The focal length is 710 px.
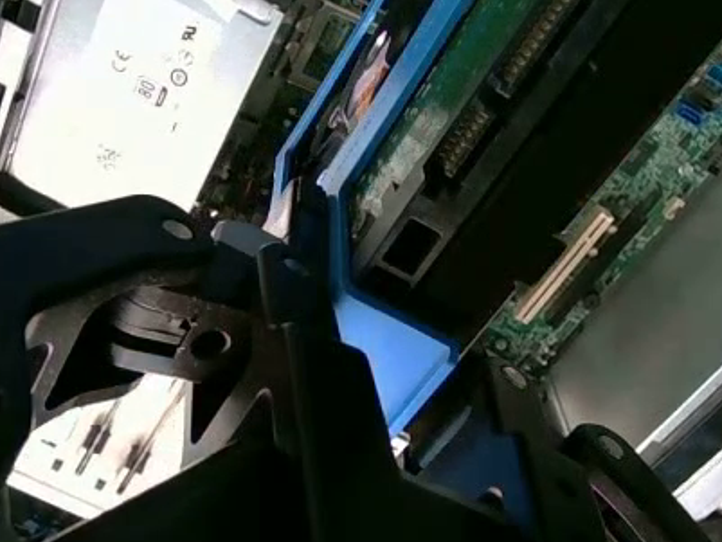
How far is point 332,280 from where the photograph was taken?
0.129 metres

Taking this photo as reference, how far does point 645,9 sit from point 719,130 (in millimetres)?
356

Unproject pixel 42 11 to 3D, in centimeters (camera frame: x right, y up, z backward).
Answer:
(-11.7, 9.5, -25.7)

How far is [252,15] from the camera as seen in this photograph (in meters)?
0.264

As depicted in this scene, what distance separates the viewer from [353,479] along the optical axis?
7.8 centimetres

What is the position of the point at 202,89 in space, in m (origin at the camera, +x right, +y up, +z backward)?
(-0.061, 0.070, -0.276)

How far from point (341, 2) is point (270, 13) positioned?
0.404 ft

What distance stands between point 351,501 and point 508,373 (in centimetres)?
6.5

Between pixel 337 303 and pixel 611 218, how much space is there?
13.37 inches

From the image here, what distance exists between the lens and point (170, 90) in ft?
0.906

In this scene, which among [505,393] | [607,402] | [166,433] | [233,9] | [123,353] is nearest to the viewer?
[123,353]

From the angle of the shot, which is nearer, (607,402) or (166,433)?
(607,402)

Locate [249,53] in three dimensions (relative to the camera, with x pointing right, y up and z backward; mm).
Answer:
(-42, 82, -270)

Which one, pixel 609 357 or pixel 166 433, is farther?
pixel 166 433

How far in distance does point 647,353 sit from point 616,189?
0.100m

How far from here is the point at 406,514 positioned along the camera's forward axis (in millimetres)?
79

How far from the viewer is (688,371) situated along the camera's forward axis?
366mm

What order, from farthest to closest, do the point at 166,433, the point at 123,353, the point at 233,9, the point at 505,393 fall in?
1. the point at 166,433
2. the point at 233,9
3. the point at 505,393
4. the point at 123,353

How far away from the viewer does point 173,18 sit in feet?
0.866

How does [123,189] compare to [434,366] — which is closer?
[434,366]

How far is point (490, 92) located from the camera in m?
0.117

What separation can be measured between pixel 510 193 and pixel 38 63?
8.79 inches

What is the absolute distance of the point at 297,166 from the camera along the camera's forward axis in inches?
8.16
